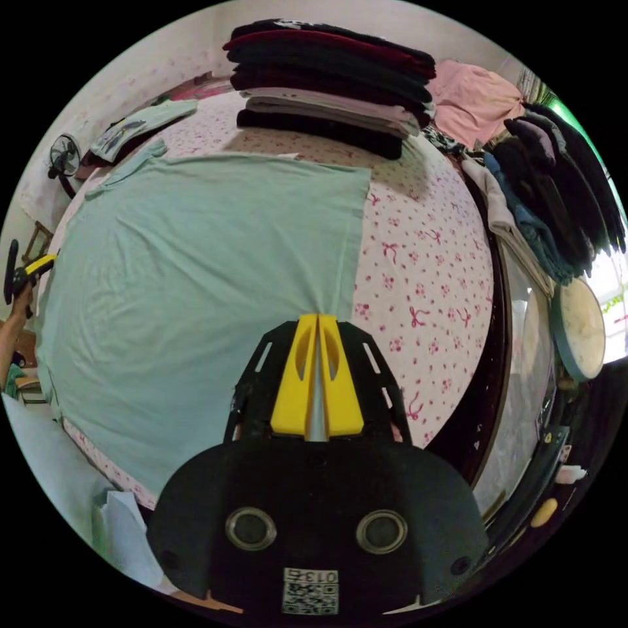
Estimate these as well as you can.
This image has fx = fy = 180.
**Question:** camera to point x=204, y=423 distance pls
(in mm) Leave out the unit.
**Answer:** 157

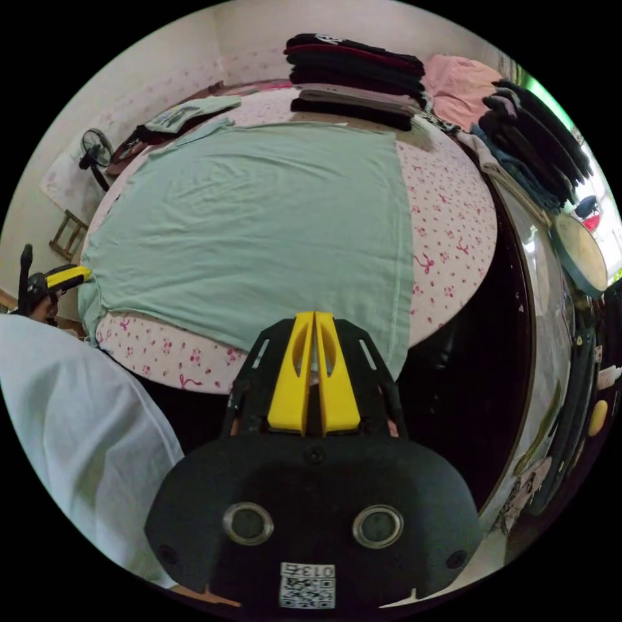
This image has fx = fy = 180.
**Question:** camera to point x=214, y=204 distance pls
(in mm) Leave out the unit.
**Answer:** 246

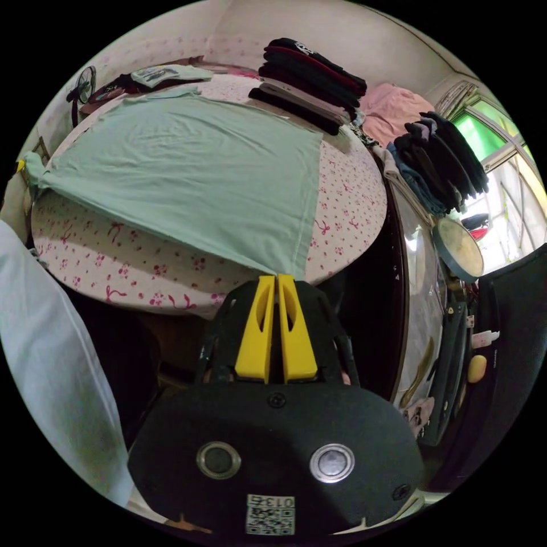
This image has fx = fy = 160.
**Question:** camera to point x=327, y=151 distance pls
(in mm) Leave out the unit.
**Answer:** 391

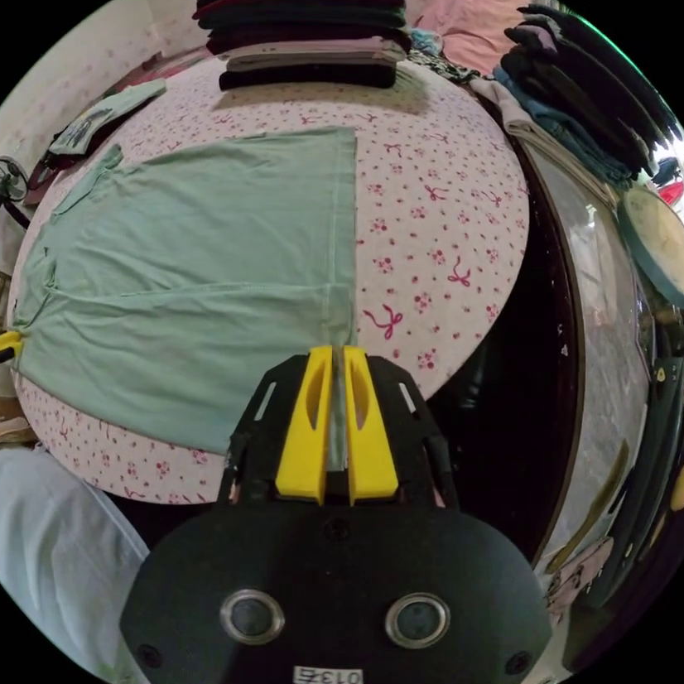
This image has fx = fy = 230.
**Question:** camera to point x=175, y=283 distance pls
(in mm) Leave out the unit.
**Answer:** 205

